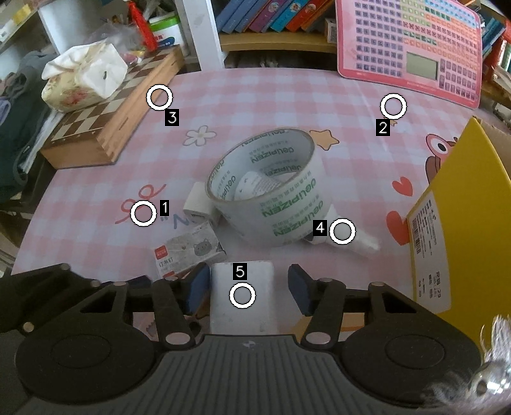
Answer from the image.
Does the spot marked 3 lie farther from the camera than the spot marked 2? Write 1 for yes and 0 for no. 1
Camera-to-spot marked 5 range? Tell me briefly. It's roughly 146 millimeters from the lens.
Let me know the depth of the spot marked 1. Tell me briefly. 221 millimeters.
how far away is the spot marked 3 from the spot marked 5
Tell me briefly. approx 343 millimeters
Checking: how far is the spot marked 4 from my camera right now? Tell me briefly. It's roughly 161 millimeters from the lens.
